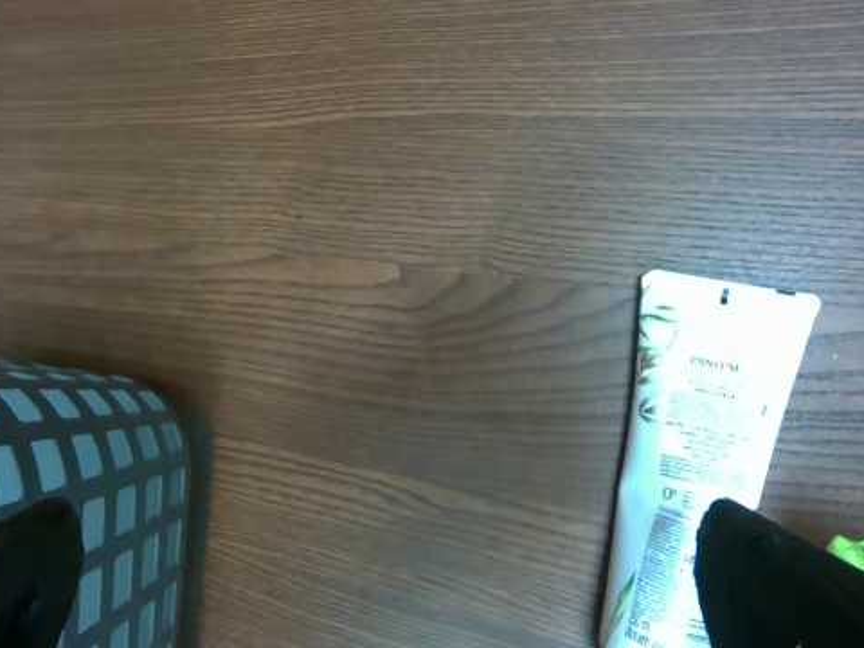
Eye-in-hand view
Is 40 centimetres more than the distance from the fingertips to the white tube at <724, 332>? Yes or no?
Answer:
Yes.
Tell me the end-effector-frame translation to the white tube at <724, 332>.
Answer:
Right by 16.5 centimetres / down by 5.3 centimetres / forward by 17.9 centimetres.
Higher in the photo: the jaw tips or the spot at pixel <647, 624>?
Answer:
The jaw tips.
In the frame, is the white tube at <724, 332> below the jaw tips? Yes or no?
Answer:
No.
